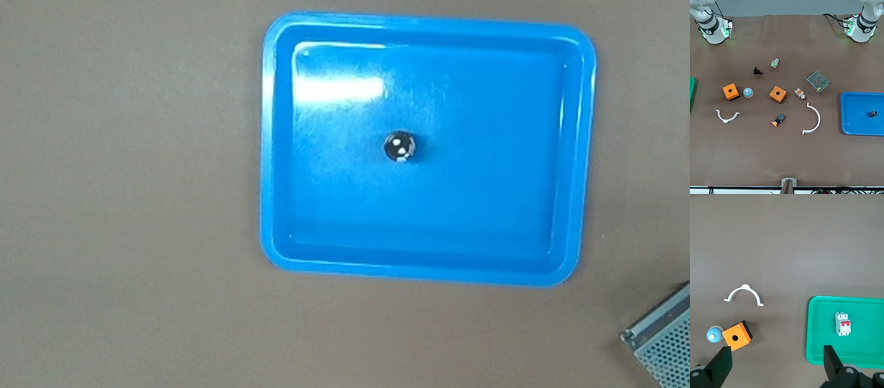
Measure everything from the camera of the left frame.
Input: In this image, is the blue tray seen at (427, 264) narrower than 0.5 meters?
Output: Yep
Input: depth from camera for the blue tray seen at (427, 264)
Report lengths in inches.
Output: 24.1 inches
